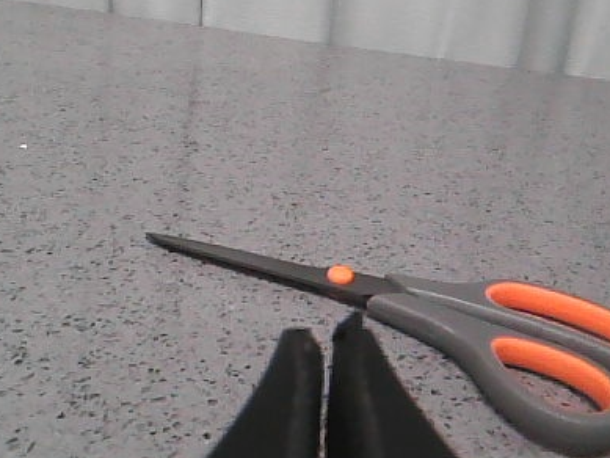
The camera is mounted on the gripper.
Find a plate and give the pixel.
I'd need a view that shows the plate, and this one doesn't.
Which one is less deep in the scene, pixel (303,159) or pixel (562,79)?
pixel (303,159)
Which one is less deep in the scene, the scissors @ (455,309) or pixel (308,367)?
The closer one is pixel (308,367).
Which one is deeper in the image, pixel (455,418) or pixel (295,32)?
Pixel (295,32) is farther.
